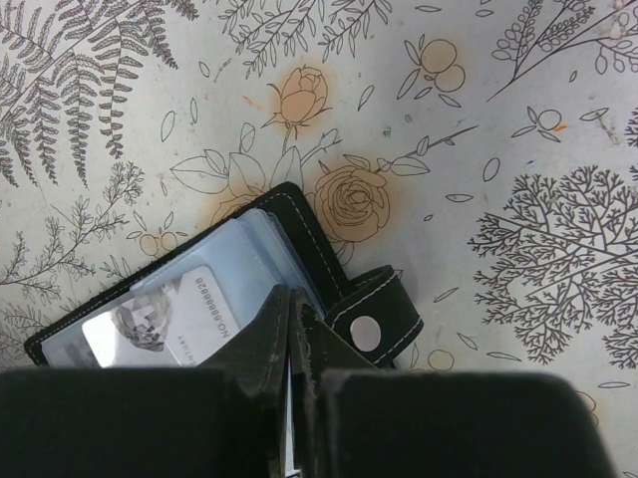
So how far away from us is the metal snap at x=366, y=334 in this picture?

Approx. 5.6 inches

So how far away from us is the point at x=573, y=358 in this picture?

Approx. 5.3 inches

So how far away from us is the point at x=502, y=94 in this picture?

Approx. 5.0 inches

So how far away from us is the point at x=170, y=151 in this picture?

Approx. 6.5 inches

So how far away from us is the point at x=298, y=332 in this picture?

Approx. 3.9 inches

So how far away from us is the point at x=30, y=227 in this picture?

Approx. 7.7 inches

